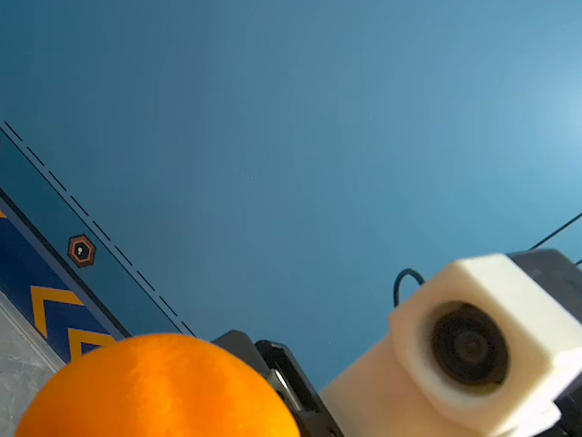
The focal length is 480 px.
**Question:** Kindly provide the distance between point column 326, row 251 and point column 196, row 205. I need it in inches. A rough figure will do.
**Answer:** 6 inches.

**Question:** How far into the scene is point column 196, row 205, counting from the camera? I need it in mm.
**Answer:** 601 millimetres.

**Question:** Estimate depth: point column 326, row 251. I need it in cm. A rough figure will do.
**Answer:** 60 centimetres.

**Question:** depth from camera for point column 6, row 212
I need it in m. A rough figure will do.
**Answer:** 0.62 metres.

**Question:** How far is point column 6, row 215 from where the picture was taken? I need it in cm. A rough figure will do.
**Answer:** 63 centimetres.

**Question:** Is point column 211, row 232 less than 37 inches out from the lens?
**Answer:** Yes.

